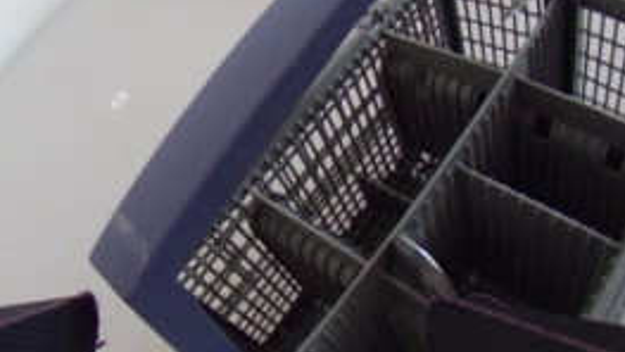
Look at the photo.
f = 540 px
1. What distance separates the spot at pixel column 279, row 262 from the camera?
240 mm
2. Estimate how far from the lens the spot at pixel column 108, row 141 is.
452 mm
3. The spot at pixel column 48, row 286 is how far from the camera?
379 mm
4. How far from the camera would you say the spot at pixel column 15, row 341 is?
69 mm
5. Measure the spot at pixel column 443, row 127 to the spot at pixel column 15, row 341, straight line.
237 mm
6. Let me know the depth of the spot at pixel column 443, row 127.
272 mm
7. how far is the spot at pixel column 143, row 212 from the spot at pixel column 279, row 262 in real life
149 mm
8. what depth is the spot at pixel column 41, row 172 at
462 mm
